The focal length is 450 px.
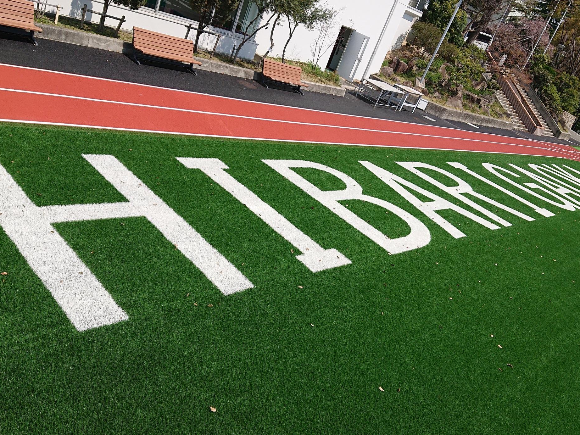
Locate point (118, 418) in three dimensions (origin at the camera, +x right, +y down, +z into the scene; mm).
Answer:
(-1322, 1545, 3462)

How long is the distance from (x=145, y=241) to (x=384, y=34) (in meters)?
22.2

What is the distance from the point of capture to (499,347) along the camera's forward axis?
595 centimetres

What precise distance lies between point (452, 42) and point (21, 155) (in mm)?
34628

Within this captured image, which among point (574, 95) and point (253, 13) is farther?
point (574, 95)

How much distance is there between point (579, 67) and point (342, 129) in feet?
140

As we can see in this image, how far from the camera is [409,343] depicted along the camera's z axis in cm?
540

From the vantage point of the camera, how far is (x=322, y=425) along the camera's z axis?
398 centimetres

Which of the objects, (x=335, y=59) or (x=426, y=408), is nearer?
(x=426, y=408)

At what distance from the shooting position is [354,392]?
175 inches

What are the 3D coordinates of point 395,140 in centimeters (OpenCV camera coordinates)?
(371, -270, 1574)

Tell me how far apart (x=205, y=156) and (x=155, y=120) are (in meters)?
1.79

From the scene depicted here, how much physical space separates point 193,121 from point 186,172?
3055mm

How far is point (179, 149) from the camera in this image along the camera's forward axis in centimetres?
853

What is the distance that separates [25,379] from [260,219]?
403 centimetres

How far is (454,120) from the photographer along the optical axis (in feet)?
85.0

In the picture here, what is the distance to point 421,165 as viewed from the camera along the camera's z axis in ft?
43.8

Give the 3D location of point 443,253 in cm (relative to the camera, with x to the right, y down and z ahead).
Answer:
(276, 64, 802)

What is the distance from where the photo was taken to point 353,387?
4499mm

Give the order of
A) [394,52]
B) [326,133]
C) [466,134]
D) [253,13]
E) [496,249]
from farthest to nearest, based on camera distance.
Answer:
[394,52]
[466,134]
[253,13]
[326,133]
[496,249]

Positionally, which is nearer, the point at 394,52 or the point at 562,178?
the point at 562,178

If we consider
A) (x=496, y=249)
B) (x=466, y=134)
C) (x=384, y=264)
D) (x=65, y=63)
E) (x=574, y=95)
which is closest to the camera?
(x=384, y=264)

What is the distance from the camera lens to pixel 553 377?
580 centimetres
